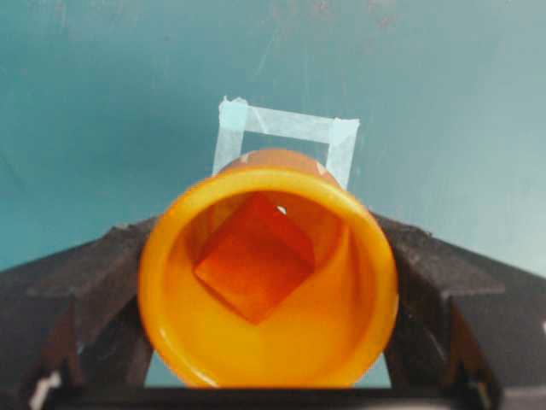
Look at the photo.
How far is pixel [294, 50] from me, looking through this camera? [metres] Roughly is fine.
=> Roughly 0.23 m
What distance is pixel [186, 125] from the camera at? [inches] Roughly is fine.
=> Roughly 9 in
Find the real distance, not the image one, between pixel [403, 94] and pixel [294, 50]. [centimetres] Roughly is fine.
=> Roughly 5 cm
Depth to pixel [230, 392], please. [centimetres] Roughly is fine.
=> Roughly 7 cm
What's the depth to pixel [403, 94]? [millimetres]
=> Roughly 230 mm
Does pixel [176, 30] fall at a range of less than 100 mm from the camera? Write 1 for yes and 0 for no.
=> 0
